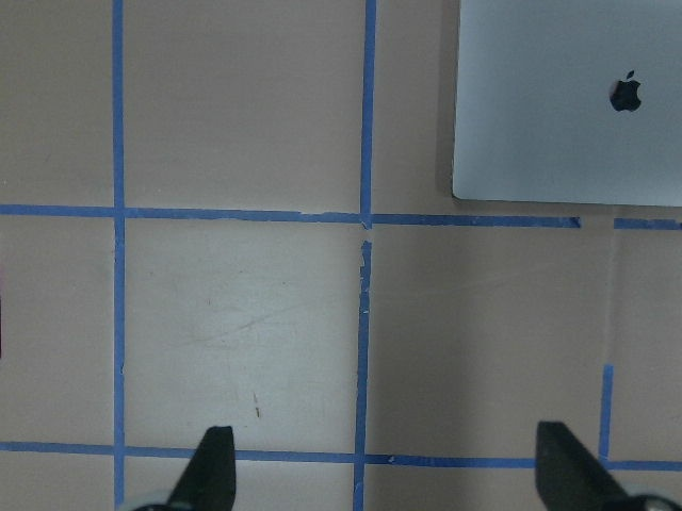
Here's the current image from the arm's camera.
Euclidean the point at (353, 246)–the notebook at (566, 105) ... 23 cm
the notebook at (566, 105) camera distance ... 45 cm
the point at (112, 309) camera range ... 49 cm
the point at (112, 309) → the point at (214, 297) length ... 10 cm
